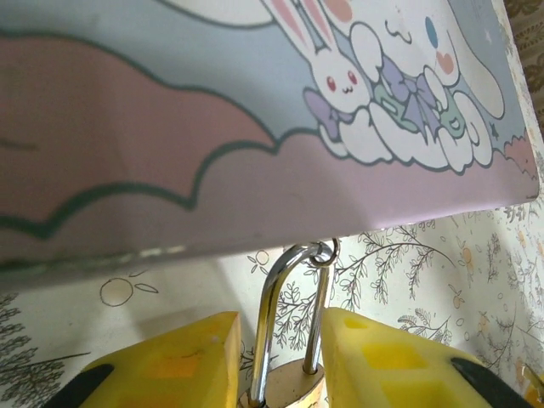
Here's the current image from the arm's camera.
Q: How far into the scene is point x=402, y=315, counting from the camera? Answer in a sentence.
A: The camera is 17.5cm from point x=402, y=315.
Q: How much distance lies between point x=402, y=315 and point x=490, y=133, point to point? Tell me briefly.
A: Just about 11.1cm.
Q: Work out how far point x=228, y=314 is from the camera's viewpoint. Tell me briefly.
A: Roughly 8.6cm from the viewpoint.
